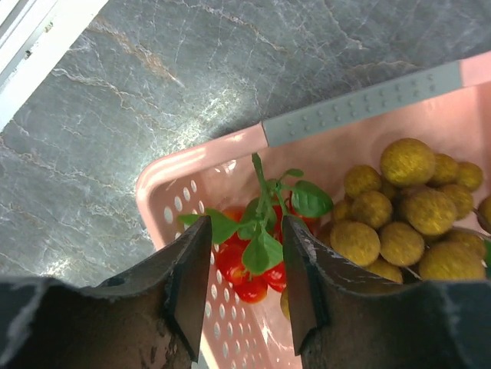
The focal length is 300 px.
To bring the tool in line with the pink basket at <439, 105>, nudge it right.
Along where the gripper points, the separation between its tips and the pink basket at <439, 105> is 0.081 meters.
